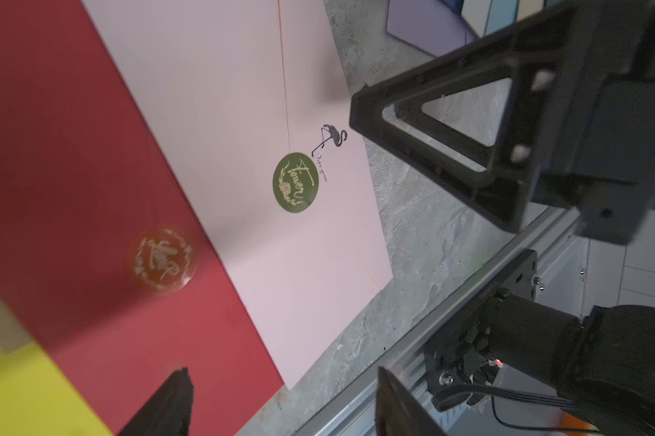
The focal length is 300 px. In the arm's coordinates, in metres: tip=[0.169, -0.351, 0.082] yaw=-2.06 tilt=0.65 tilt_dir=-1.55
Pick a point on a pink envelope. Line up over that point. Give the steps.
Pink envelope: pixel (204, 3)
Where the gripper would land: (210, 294)
Offset right in the picture ≈ 0.002 m
Offset up in the picture ≈ 0.124 m
Picture right, in the arm's axes = (cos(yaw), sin(yaw)) = (cos(-2.06), sin(-2.06)) = (-0.470, -0.883)
Picture up, in the arm's axes = (-sin(yaw), cos(yaw)) = (0.883, -0.470)
Move = offset right × picture right + offset up × picture up = 0.002 × (-0.470, -0.883) + 0.124 × (0.883, -0.470) = (0.109, -0.060) m
New position = tip + move = (0.169, -0.351) + (0.109, -0.060) = (0.278, -0.411) m
Length of the move = √(0.109² + (-0.060)²) = 0.124 m
Lined up before the move (within 0.02 m)? 0.124 ≥ 0.02, so no
